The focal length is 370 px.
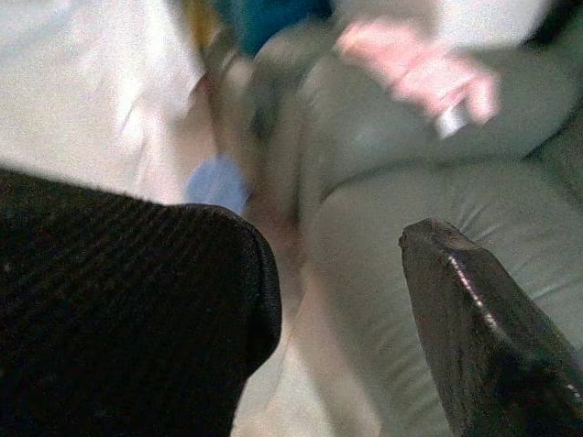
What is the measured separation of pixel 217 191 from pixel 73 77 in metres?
0.563

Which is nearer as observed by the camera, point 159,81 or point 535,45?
point 159,81

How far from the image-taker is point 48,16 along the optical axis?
42.5 centimetres

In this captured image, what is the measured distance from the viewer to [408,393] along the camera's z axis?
46.0 centimetres

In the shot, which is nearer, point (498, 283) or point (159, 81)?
point (498, 283)

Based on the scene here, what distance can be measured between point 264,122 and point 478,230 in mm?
517

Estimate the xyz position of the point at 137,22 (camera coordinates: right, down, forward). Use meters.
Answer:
(-0.236, -0.299, 0.557)

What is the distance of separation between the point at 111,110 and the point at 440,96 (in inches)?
19.92

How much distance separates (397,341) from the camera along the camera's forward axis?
18.64 inches

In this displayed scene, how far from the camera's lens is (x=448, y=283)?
0.072m

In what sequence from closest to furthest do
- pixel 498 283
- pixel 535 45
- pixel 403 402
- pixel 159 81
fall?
1. pixel 498 283
2. pixel 403 402
3. pixel 159 81
4. pixel 535 45

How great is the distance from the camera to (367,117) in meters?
0.578

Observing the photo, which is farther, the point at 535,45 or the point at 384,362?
the point at 535,45

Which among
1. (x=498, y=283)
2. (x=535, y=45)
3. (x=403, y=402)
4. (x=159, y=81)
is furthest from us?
(x=535, y=45)

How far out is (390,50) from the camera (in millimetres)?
605

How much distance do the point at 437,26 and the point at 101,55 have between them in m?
0.549

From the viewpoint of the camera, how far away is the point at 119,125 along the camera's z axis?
0.573m

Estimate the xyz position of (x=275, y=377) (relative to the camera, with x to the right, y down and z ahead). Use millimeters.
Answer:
(-35, 344, 796)

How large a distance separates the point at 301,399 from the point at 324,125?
561mm

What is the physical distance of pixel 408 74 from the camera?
0.586m

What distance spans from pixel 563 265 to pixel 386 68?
1.334 ft

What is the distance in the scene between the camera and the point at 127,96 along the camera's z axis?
574 millimetres

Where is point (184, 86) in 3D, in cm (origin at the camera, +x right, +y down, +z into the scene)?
(-21.1, -26.0, 72.5)
